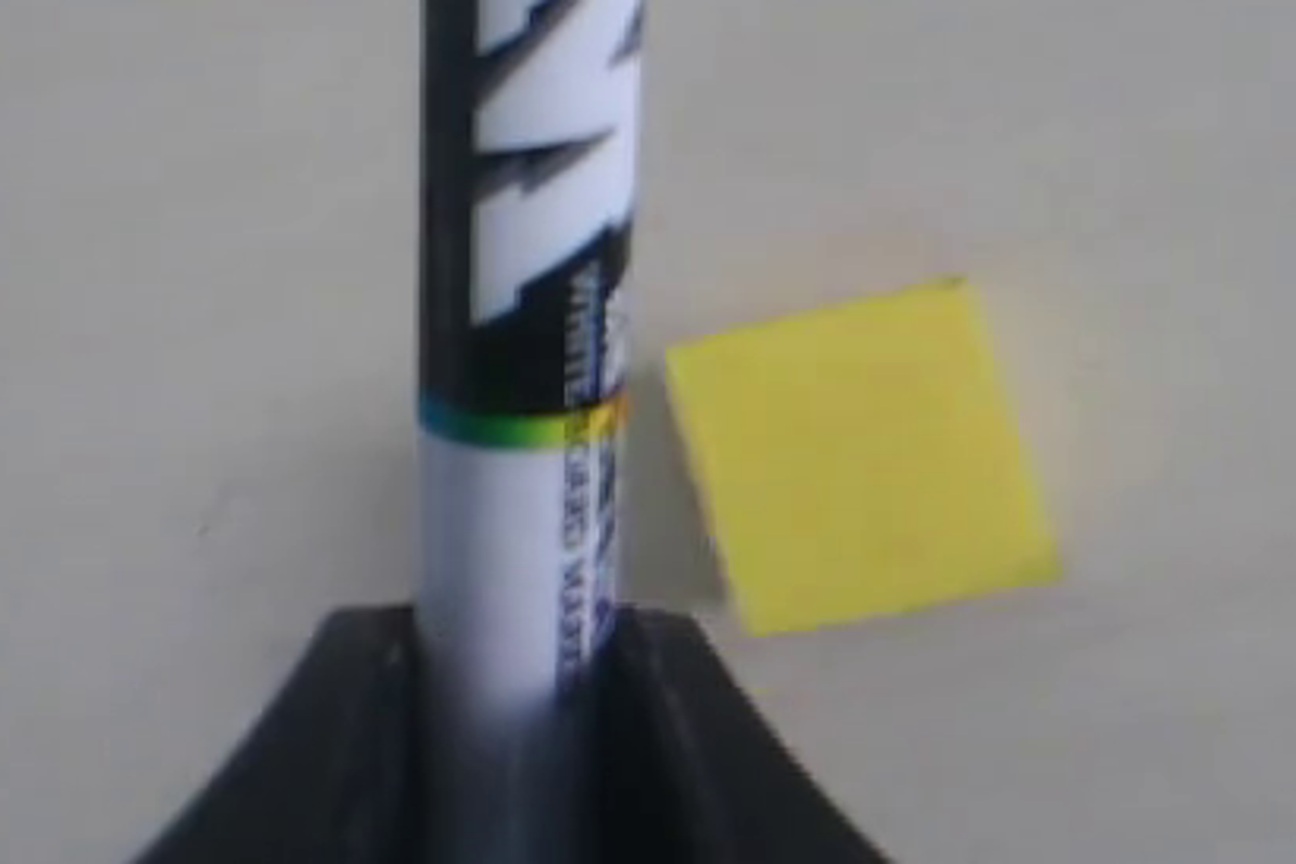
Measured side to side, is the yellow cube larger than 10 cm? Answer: No
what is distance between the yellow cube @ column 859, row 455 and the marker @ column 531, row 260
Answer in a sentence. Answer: The Euclidean distance from the yellow cube to the marker measures 22 cm.
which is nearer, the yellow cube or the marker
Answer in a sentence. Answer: Out of the yellow cube and the marker, closest to the camera is the marker.
